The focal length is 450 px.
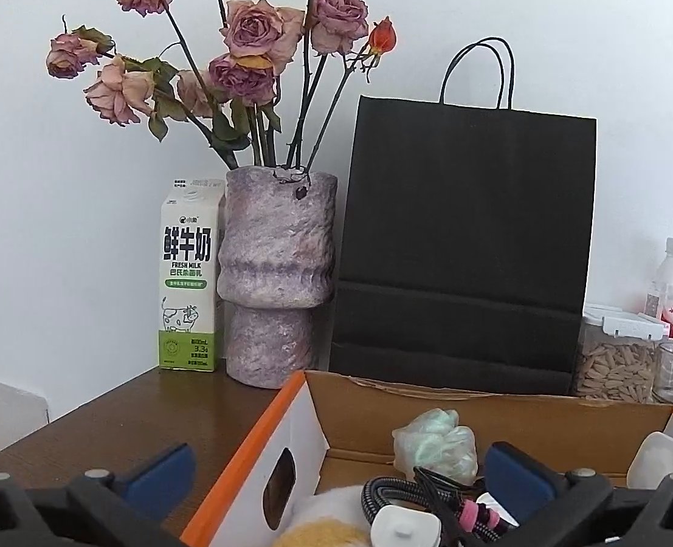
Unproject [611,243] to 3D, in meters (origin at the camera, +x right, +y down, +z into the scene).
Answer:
(0.350, -0.049, 0.505)

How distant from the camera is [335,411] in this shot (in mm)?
341

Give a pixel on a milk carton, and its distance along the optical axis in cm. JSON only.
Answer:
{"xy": [186, 290], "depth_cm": 52.3}

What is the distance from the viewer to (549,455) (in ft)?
1.039

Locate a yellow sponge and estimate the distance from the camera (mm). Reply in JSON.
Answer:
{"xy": [320, 544], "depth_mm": 157}

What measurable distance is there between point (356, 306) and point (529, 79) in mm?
371

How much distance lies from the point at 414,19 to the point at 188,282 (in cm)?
44.9

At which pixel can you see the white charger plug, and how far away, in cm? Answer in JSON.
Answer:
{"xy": [402, 535], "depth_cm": 15.4}

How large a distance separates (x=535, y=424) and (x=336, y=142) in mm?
410

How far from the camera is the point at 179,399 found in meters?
0.443

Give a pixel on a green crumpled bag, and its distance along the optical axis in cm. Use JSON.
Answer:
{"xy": [435, 443], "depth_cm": 28.0}

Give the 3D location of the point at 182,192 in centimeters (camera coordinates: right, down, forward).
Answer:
(-18.8, -10.3, 53.2)

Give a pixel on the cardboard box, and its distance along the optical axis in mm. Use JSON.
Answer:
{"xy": [496, 414], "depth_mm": 321}

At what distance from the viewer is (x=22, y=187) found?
2.280 ft

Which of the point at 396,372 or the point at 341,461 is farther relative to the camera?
the point at 396,372

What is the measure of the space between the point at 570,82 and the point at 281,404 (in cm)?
52.9

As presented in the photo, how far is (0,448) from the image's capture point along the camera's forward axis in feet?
2.520

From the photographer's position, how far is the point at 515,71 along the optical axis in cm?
51.6

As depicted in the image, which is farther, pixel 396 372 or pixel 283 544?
pixel 396 372

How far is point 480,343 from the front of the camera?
0.441 metres

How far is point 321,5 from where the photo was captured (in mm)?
377
